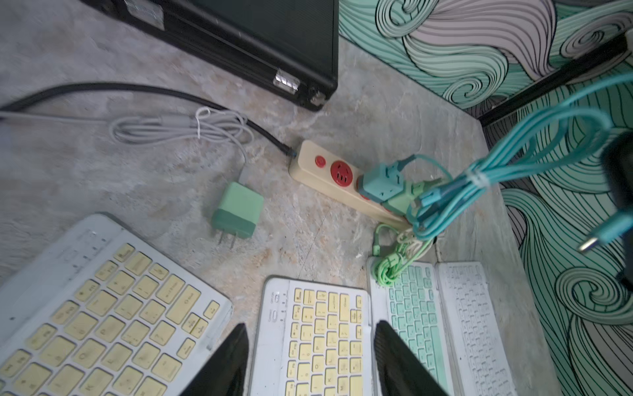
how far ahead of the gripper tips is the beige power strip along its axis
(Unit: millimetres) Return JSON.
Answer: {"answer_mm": 220}
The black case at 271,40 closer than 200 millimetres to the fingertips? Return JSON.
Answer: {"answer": false}
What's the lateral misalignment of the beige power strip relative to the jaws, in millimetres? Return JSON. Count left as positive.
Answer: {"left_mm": -7}
